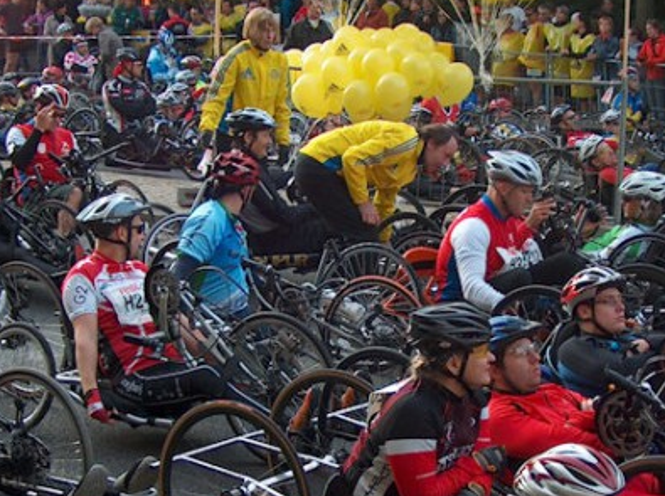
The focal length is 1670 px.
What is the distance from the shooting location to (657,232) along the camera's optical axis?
10.3m

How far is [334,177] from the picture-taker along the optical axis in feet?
36.7

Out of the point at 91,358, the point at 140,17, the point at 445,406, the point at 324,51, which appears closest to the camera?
the point at 445,406

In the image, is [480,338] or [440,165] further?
[440,165]

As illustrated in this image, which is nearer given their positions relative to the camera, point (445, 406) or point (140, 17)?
point (445, 406)

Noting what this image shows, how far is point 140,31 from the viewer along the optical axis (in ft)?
98.1

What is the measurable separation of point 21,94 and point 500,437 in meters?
13.8

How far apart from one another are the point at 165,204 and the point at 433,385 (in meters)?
10.6

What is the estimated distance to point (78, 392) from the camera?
28.0 ft

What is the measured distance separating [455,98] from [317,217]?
6470 millimetres

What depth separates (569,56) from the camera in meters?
22.1

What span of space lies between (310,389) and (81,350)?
121 centimetres

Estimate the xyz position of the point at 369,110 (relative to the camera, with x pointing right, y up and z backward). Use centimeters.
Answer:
(36, 133, -1627)

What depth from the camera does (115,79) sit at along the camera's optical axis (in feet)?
68.0

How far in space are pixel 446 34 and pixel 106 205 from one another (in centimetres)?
1753

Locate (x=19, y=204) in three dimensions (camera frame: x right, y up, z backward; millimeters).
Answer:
(-2303, 318, -12389)

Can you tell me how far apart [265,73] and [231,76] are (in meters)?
0.29

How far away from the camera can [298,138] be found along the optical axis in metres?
16.6

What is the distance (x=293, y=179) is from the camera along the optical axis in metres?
11.9

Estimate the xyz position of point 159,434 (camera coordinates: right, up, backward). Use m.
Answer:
(-0.92, -1.00, -8.87)

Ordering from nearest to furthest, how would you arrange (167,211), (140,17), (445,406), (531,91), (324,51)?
1. (445,406)
2. (167,211)
3. (324,51)
4. (531,91)
5. (140,17)

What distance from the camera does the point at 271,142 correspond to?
459 inches

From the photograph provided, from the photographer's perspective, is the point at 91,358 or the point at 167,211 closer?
the point at 91,358
